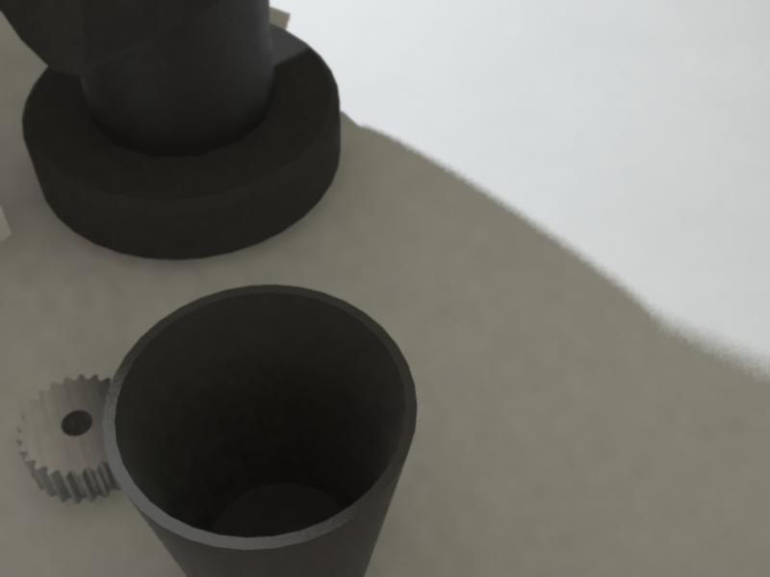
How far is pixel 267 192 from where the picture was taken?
0.388 meters

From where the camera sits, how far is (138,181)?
38.4 cm

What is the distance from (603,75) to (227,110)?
0.209 metres

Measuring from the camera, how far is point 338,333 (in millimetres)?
277

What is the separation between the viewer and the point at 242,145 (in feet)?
1.309

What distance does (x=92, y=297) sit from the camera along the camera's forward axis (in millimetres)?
390

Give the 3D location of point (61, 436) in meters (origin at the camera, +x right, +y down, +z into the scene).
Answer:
(-0.110, 0.050, 0.326)

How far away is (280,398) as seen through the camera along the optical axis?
30.4 centimetres

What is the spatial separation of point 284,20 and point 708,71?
22.5 cm

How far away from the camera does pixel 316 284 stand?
1.304 ft

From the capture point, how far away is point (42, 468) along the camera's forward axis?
319 millimetres

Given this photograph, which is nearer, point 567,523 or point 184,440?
point 184,440

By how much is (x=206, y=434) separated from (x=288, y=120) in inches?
6.35

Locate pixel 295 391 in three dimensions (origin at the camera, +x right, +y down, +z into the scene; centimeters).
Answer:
(-2.8, 3.2, 30.1)

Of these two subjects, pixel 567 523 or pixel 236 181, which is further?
pixel 236 181

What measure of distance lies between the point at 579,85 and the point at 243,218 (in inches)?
7.81

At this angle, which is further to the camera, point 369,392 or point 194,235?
point 194,235
